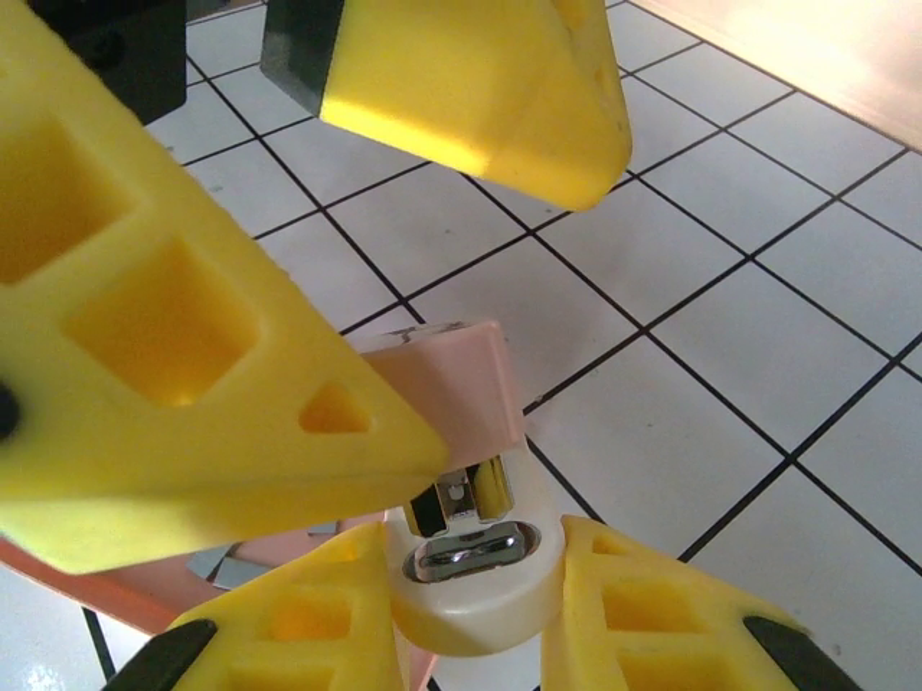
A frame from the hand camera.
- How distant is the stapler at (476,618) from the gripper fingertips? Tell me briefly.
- The stapler at (476,618) lies roughly 30 millimeters from the fingertips.
